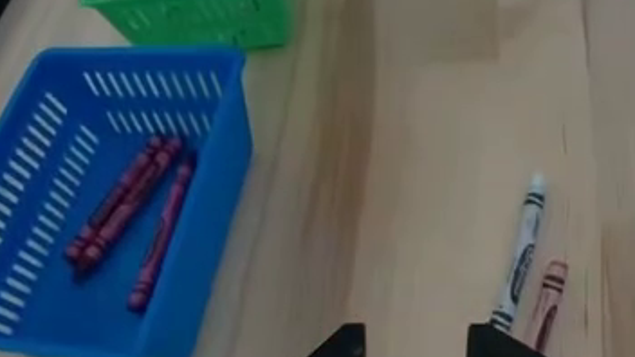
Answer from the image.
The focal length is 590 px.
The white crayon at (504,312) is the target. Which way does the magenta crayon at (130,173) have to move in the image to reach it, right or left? Right
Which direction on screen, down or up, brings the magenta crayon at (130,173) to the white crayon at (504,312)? Down
